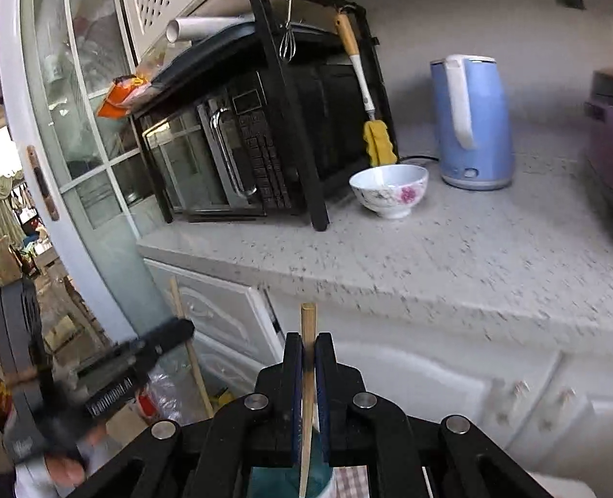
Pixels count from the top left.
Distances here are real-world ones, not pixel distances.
the point at (156, 352) ↔ the point at (221, 327) distance:
45.6 centimeters
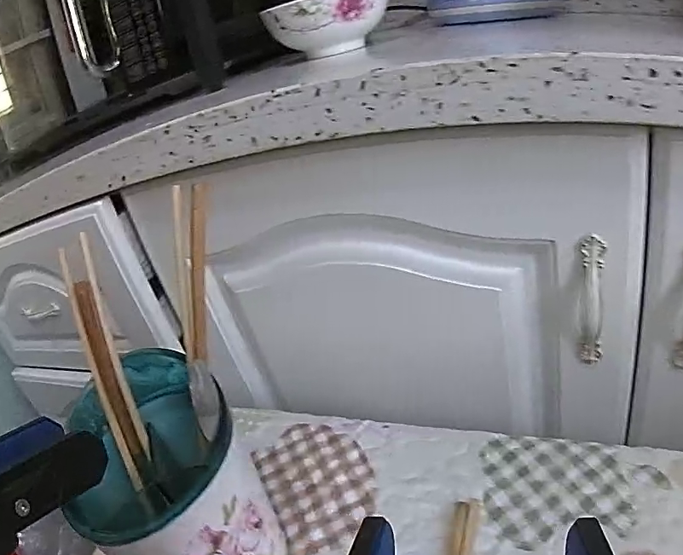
the point at (653, 182) ↔ the point at (338, 273) distance:
24.2 centimeters
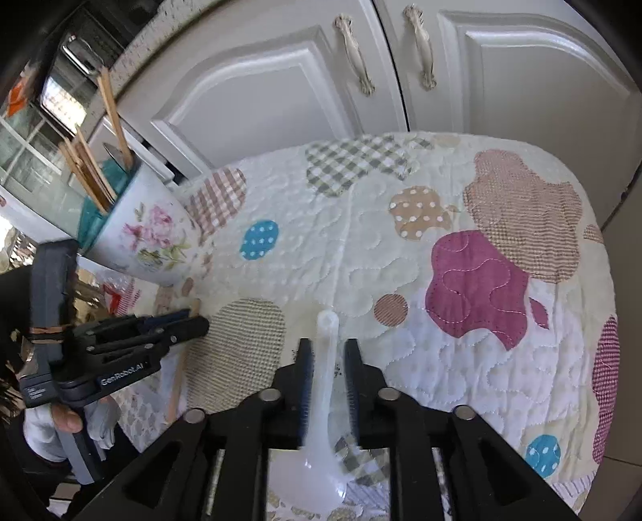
the point at (350, 466) ↔ the point at (125, 257) distance:
25.3 centimeters
